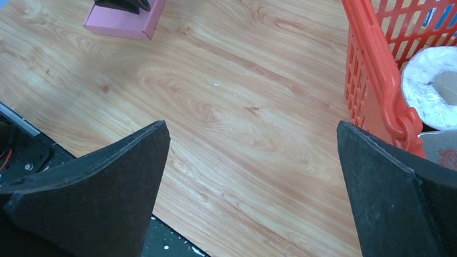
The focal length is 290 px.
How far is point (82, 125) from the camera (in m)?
0.474
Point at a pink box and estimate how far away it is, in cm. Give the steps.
Location: (113, 23)
Edges: (88, 13), (159, 17)
Size in pixels = sqrt((159 - 88)^2 + (17 - 13)^2) = 71 px
True size ≈ 13.5 cm
Distance = focal length * true size / size in pixels = 290 * 13.5 / 71 = 55.1 cm
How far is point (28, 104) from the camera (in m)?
0.504
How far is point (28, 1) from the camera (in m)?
0.599
